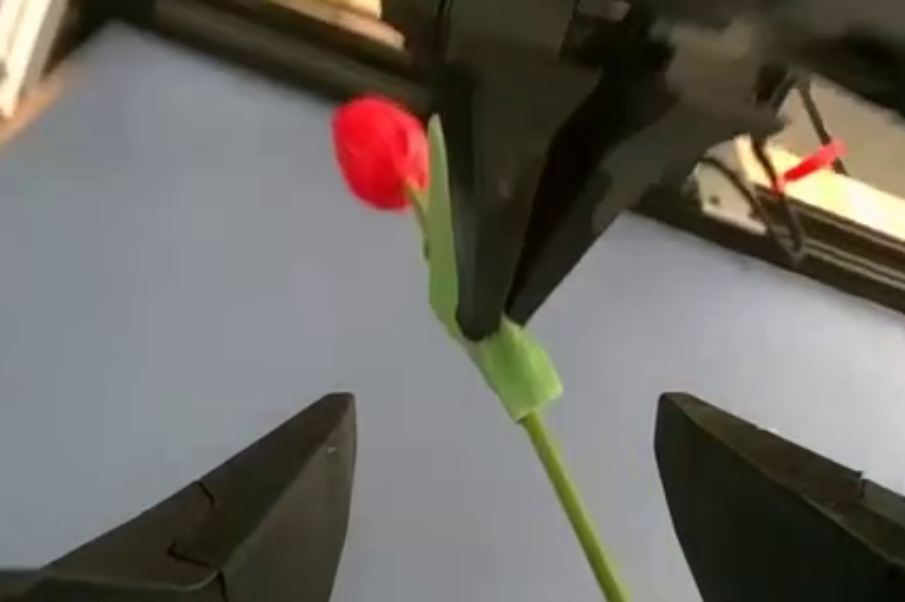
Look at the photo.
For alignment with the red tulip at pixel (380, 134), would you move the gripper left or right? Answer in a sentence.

To reach the red tulip at pixel (380, 134), the hand has to go left.

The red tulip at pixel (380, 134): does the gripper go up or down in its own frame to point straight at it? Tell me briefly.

You'd move up.

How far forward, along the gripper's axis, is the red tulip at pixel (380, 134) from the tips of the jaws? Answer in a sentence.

Depth-wise, along the approach, the red tulip at pixel (380, 134) lies in front of the fingers by 3.2 in.

